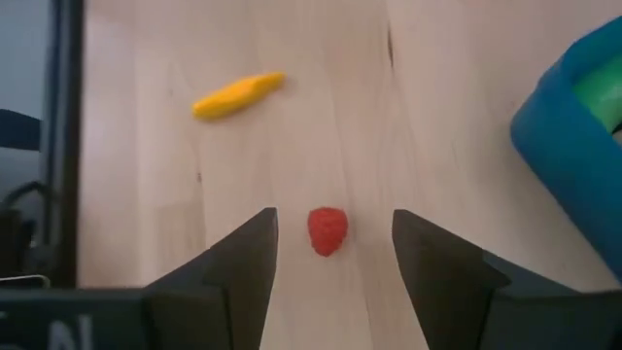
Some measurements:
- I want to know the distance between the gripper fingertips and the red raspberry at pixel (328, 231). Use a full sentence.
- Measured at the fingertips, my distance to the red raspberry at pixel (328, 231) is 7.1 centimetres.
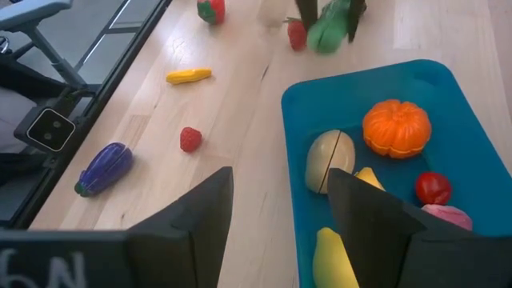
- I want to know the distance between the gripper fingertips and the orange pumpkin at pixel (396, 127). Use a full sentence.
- Measured at the fingertips, my distance to the orange pumpkin at pixel (396, 127) is 14.8 centimetres.
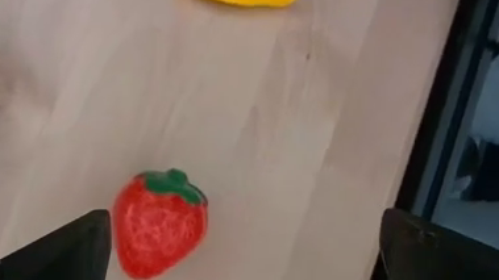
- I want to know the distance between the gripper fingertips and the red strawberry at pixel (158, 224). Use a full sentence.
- Measured at the fingertips, my distance to the red strawberry at pixel (158, 224) is 7.0 centimetres.
